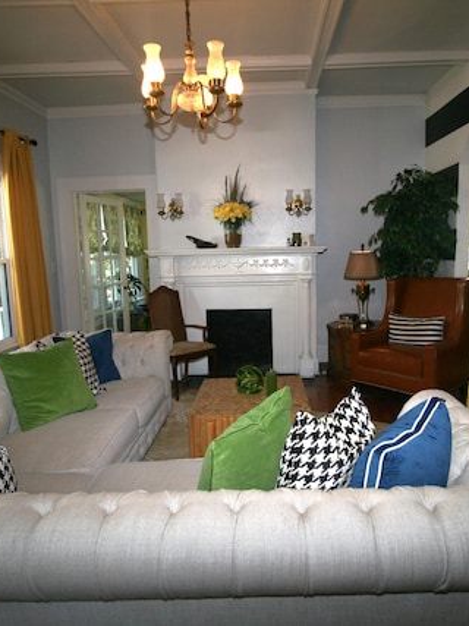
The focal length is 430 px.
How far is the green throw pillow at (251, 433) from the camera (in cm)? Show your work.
Opposite edges: (284, 386), (257, 490)
True size ≈ 29.0 cm
Apparent size = √((284 - 257)² + (490 - 386)²) = 107 px
Depth = focal length × true size / apparent size = 430 × 29.0 / 107 = 116.5 cm
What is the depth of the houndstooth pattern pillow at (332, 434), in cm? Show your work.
Opposite edges: (353, 386), (311, 490)
True size ≈ 31.4 cm
Apparent size = √((353 - 311)² + (490 - 386)²) = 112 px
Depth = focal length × true size / apparent size = 430 × 31.4 / 112 = 120.6 cm
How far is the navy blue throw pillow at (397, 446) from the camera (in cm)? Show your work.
Opposite edges: (351, 470), (450, 470)
True size ≈ 25.4 cm
Apparent size = 450 - 351 = 99 px
Depth = focal length × true size / apparent size = 430 × 25.4 / 99 = 110.3 cm
